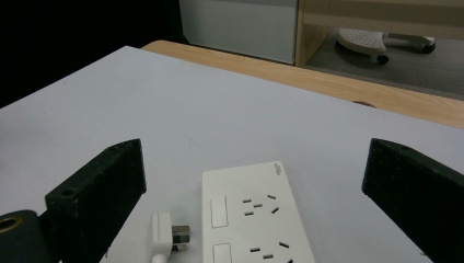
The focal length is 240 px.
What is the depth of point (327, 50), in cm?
173.4
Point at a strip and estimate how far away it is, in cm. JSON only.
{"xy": [257, 219], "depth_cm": 20.4}
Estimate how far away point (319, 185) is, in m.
0.25
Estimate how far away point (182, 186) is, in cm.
26.7
